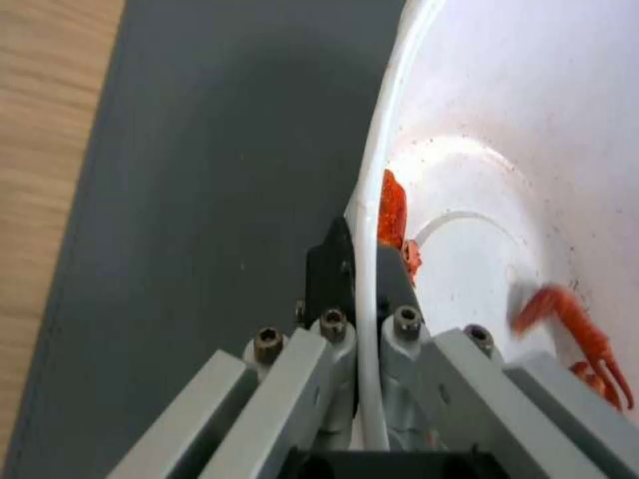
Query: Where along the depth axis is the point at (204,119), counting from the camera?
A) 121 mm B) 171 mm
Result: B
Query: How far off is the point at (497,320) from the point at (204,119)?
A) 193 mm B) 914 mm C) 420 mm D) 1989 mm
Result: A
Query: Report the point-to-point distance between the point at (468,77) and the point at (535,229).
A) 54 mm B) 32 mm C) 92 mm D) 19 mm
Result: C
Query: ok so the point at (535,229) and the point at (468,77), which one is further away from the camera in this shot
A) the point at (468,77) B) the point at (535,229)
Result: B
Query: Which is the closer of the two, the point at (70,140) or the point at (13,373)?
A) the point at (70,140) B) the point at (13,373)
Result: B
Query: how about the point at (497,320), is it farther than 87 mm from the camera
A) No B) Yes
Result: B
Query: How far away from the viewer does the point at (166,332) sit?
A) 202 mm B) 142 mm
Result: B
